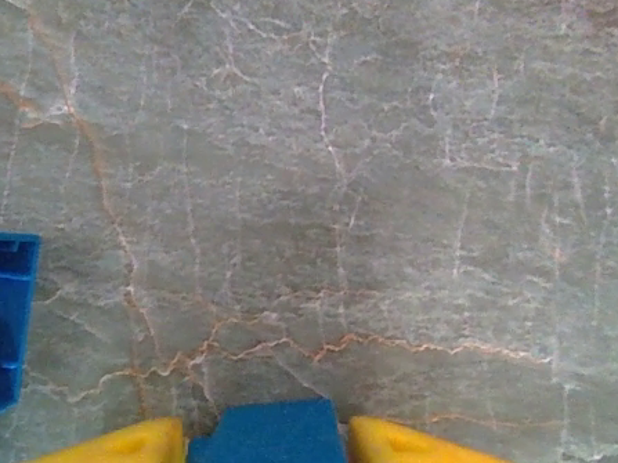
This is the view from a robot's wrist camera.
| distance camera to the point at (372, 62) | 3.9 in |
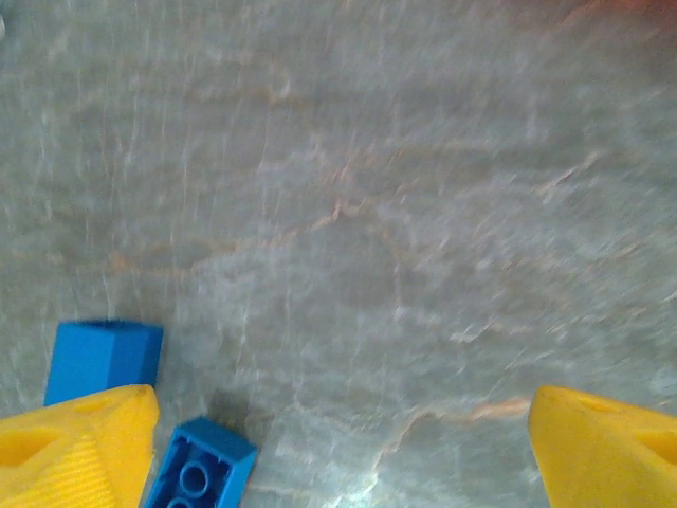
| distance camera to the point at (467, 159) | 7.0 in |
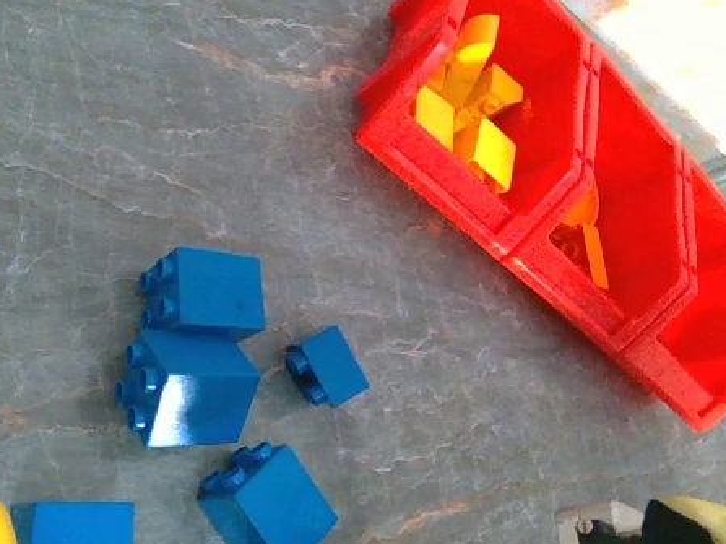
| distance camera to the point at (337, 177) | 14.3 in |
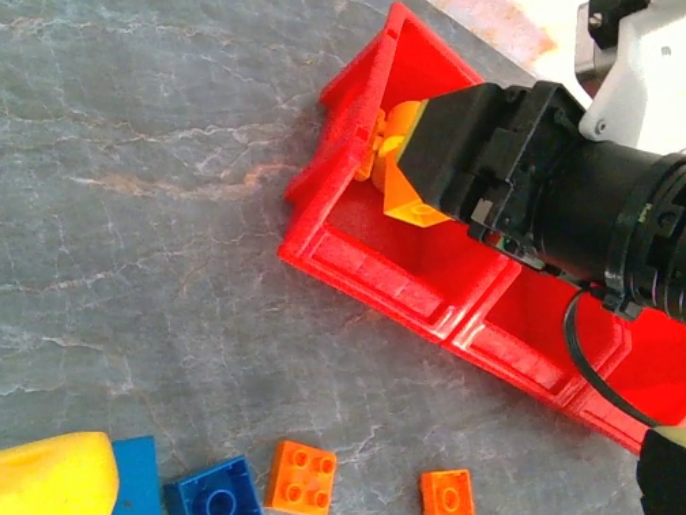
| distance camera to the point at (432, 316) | 12.6 in |
